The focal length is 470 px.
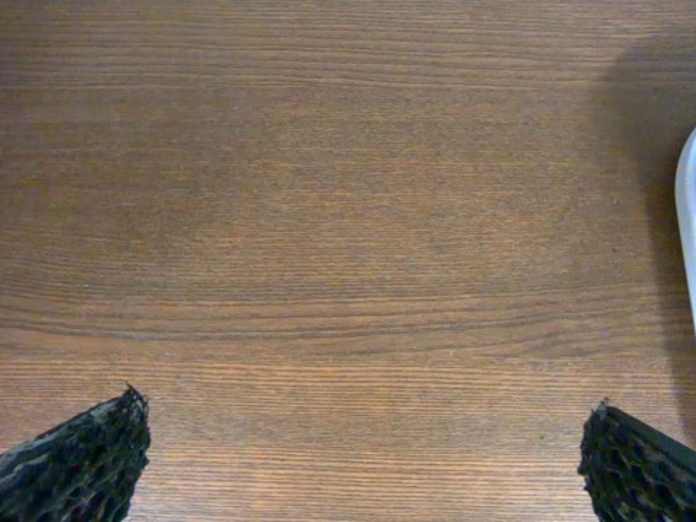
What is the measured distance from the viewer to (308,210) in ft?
0.94

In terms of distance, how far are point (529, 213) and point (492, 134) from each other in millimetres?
57

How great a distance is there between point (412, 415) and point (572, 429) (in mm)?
87

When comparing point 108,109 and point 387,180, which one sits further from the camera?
point 108,109

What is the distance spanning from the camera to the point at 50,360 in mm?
275

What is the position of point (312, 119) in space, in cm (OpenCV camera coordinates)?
(-2.2, -9.0, 30.2)

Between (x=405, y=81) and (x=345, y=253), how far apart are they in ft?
0.40

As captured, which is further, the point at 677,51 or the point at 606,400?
the point at 677,51

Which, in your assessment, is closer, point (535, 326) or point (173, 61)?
point (535, 326)

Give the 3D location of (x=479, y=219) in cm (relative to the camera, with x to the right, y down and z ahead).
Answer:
(7.9, -2.5, 27.9)

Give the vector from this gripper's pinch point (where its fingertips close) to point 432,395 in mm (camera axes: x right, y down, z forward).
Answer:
(42, 40, 161)

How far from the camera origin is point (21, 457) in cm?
7.0

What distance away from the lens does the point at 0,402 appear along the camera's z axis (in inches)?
10.66

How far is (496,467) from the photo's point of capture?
245mm

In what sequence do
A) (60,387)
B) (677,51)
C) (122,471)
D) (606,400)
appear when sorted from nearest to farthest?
1. (122,471)
2. (606,400)
3. (60,387)
4. (677,51)

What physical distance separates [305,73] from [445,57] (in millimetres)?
93

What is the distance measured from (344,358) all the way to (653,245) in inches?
7.62

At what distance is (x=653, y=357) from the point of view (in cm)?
25.2

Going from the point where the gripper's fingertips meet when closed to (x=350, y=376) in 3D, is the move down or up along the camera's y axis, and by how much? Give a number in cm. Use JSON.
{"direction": "down", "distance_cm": 3.0}

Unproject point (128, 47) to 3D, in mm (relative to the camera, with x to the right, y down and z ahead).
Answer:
(-148, -144, 324)

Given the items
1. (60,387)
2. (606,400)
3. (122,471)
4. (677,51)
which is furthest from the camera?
(677,51)

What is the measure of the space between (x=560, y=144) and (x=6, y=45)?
374 millimetres

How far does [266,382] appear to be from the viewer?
264mm

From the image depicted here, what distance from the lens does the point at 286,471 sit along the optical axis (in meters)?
0.25

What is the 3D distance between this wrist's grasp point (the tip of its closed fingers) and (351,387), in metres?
0.17

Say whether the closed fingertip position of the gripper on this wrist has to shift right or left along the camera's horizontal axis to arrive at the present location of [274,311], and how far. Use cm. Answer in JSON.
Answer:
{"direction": "left", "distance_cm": 4.6}

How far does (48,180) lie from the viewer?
303mm
